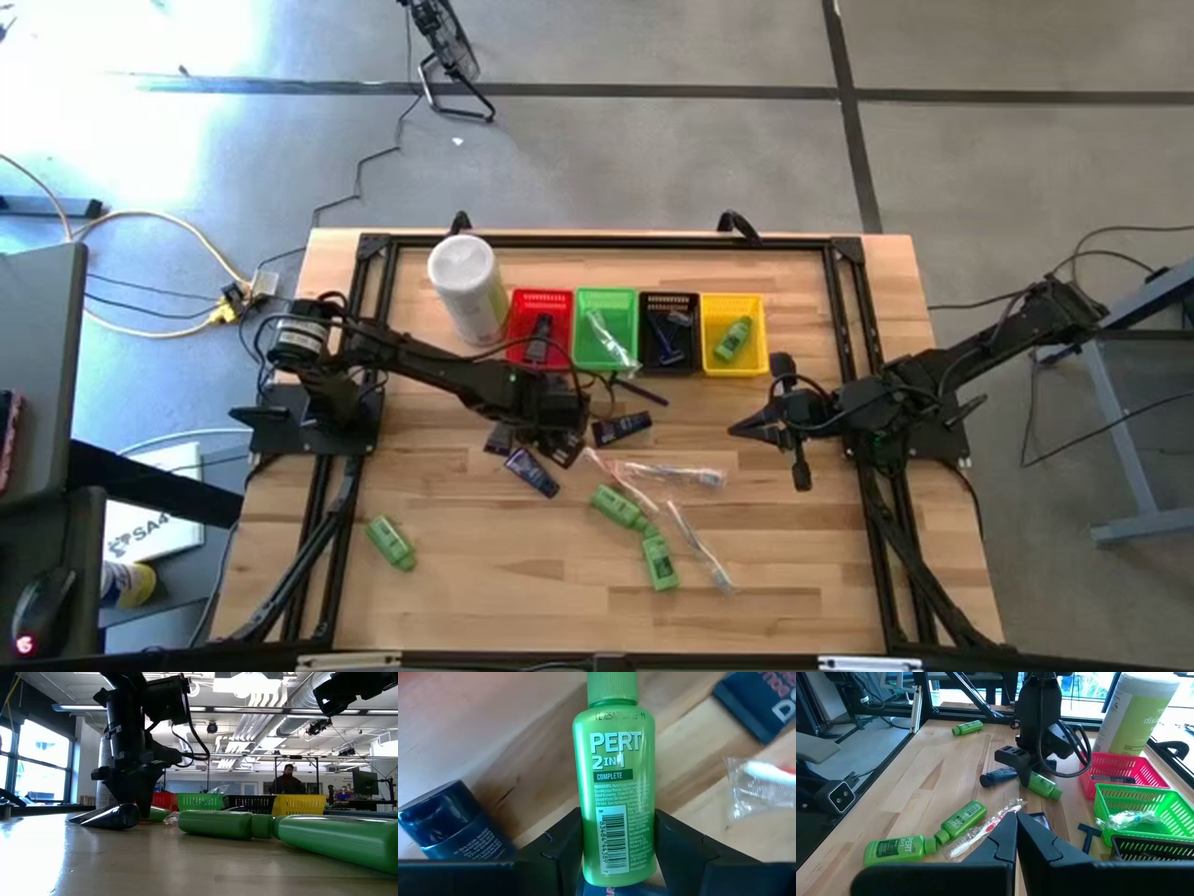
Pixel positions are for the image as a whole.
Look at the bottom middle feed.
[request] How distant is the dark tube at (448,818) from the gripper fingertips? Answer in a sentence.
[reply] Distance is 7.7cm.
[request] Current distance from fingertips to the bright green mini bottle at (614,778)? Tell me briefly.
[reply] roughly 3.8cm
